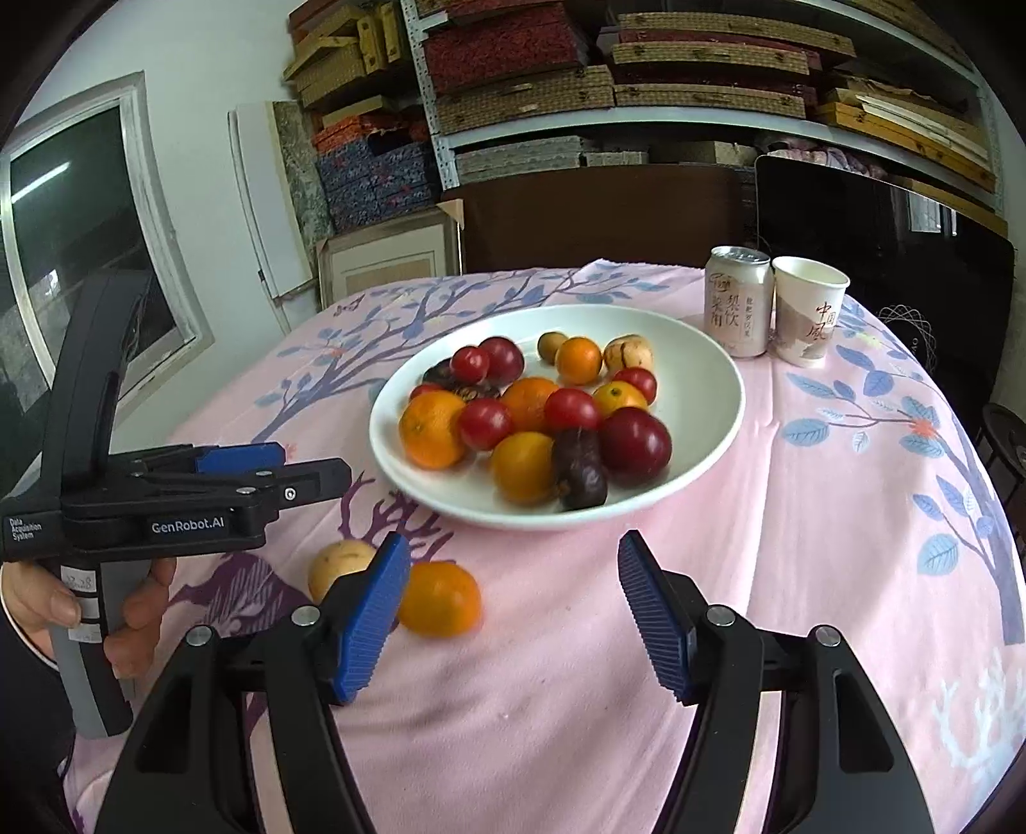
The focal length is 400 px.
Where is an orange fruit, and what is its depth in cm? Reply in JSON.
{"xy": [429, 435], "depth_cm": 22.3}
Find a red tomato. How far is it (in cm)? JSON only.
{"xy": [568, 407], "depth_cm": 20.3}
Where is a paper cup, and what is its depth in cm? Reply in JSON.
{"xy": [810, 288], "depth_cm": 22.5}
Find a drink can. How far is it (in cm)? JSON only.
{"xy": [739, 276], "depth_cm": 26.1}
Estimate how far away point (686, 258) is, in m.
0.920
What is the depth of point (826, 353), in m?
0.265
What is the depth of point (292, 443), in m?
0.317
